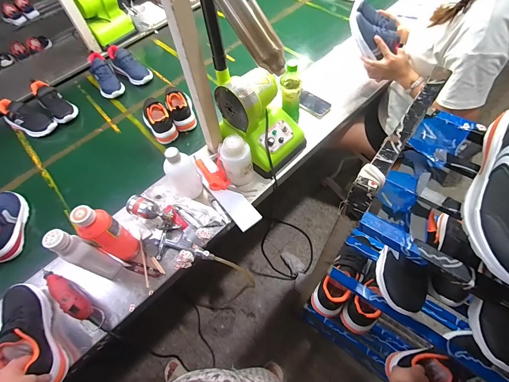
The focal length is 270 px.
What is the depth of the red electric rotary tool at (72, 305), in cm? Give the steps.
Edge pixels: (43, 275), (109, 331)
Actual size parallel to the image plane ~ 19.8 cm
Size in the image = sqrt((109 - 43)**2 + (331 - 275)**2) = 87 px
Distance = focal length * actual size / size in the image = 270 * 19.8 / 87 = 61.4 cm
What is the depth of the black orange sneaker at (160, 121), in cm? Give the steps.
Edge pixels: (147, 98), (170, 143)
Actual size parallel to the image plane ~ 17.7 cm
Size in the image = sqrt((170 - 147)**2 + (143 - 98)**2) = 51 px
Distance = focal length * actual size / size in the image = 270 * 17.7 / 51 = 93.7 cm
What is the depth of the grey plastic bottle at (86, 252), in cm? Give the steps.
Edge pixels: (46, 232), (115, 276)
Actual size parallel to the image plane ~ 18.2 cm
Size in the image = sqrt((115 - 46)**2 + (276 - 232)**2) = 82 px
Distance = focal length * actual size / size in the image = 270 * 18.2 / 82 = 59.9 cm
